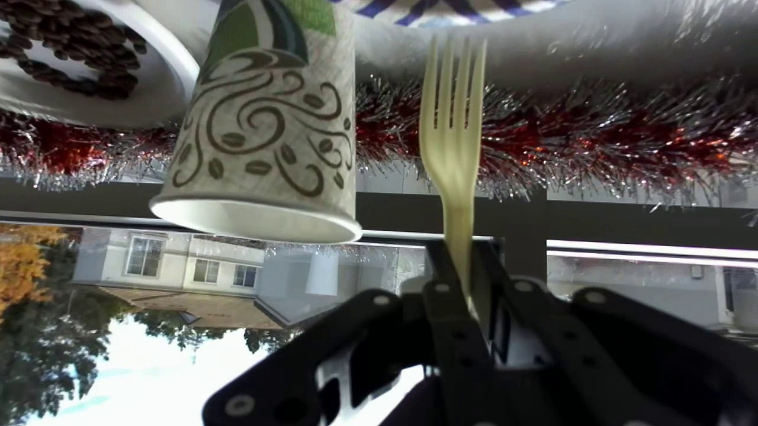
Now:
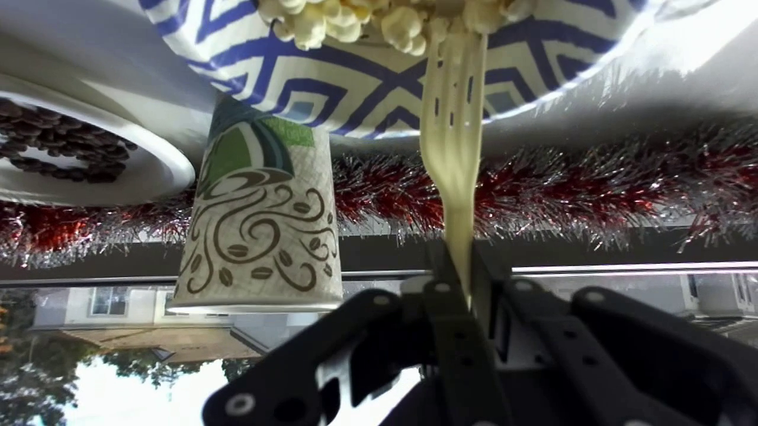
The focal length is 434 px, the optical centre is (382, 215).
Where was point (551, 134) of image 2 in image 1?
[616, 63]
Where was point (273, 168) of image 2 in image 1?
[283, 50]
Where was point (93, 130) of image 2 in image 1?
[98, 21]
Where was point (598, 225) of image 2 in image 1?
[661, 179]
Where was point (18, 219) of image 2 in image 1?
[27, 132]
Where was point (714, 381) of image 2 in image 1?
on the gripper
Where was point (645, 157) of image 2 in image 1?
[730, 96]
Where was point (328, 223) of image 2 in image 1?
[344, 129]
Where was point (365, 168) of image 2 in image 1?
[395, 95]
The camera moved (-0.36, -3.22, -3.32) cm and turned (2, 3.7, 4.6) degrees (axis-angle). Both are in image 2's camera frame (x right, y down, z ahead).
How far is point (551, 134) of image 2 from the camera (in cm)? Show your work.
Match in image 1: (616, 63)
Lens distortion: small
Corrected for the turn = (616, 63) rotated by (-2, -3.7, -4.6) degrees = (567, 68)
Shift in y = 68 - 134 = -66 px
Pixels from centre = 68 - 215 = -147 px
Depth = (focal length * move down - pixels from centre * move ahead) / shift = (434 * (-3.22) - (-147) * (-3.32)) / (-66) = (-1397.48 - 488.04) / (-66) = -1885.52 / (-66) = 28.6 cm
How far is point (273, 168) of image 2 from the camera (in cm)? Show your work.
Match in image 1: (283, 50)
Lens distortion: small
Corrected for the turn = (283, 50) rotated by (-2, -3.7, -4.6) degrees = (242, 74)
Shift in y = 74 - 168 = -94 px
Pixels from centre = 74 - 215 = -141 px
Depth = (focal length * move down - pixels from centre * move ahead) / shift = (434 * (-3.22) - (-141) * (-3.32)) / (-94) = (-1397.48 - 468.12) / (-94) = -1865.6 / (-94) = 19.8 cm
